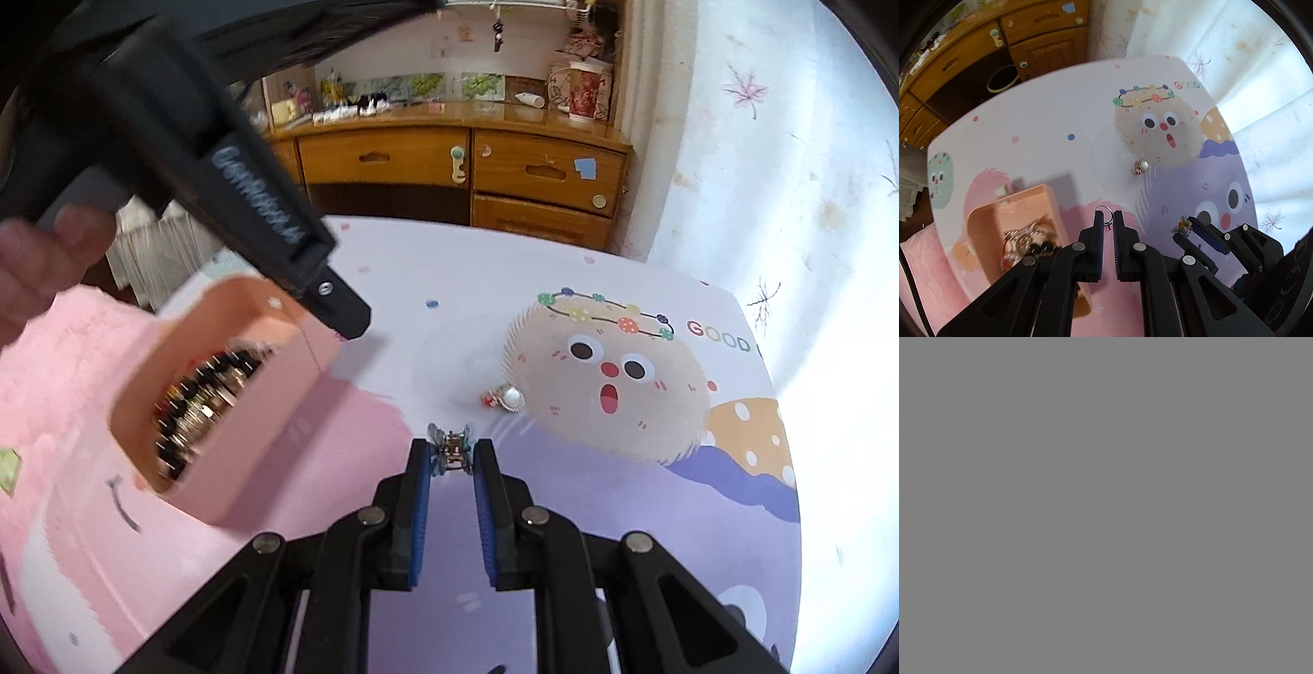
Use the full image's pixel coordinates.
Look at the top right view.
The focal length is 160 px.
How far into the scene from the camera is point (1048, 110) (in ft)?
0.749

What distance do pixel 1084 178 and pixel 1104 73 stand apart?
200 millimetres

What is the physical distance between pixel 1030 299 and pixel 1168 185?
9.01 inches

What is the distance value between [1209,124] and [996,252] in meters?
0.442

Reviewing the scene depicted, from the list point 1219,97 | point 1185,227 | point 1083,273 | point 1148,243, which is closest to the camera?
point 1083,273

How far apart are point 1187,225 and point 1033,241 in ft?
0.579

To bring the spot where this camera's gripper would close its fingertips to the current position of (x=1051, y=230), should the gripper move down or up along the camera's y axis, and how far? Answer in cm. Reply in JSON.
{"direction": "down", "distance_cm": 3.6}

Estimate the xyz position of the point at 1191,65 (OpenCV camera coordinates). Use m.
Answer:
(0.218, -0.278, 0.284)

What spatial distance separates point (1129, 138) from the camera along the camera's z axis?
23.6 cm

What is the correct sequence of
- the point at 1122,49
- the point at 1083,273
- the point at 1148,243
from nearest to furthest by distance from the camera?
the point at 1083,273 → the point at 1148,243 → the point at 1122,49

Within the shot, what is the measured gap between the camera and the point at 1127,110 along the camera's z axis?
244 millimetres

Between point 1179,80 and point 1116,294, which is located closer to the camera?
point 1116,294

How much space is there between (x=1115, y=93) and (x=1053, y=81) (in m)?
0.113

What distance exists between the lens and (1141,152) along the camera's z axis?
235 mm

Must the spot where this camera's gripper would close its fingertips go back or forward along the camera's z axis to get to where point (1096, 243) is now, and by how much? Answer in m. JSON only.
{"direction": "back", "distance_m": 0.053}

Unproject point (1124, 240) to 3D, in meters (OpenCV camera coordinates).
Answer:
(0.010, 0.034, 0.079)

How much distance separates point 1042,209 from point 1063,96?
17.9cm

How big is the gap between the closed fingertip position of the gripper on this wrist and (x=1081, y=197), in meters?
0.088

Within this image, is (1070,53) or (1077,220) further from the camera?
(1070,53)

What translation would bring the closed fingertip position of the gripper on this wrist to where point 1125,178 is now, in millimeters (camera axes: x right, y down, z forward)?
(29, -31, 94)

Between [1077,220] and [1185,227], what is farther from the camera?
[1077,220]

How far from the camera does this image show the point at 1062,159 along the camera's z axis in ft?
0.716

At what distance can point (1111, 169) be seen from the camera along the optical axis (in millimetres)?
225

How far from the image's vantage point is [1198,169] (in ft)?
0.800

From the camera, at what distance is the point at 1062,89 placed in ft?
0.779

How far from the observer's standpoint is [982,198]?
19.2 centimetres

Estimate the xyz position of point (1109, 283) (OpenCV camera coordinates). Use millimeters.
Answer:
(6, 158, 196)
